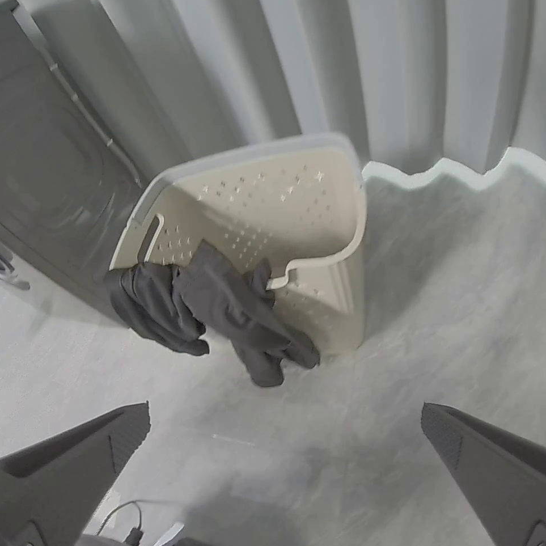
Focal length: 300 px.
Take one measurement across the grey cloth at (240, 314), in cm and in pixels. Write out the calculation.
Real span ≈ 26.5 cm
Edge pixels: (130, 268), (312, 344)
Apparent span = sqrt((312 - 130)^2 + (344 - 268)^2) = 197 px
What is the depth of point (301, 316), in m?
0.419
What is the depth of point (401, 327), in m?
0.571
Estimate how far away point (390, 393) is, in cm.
50.5
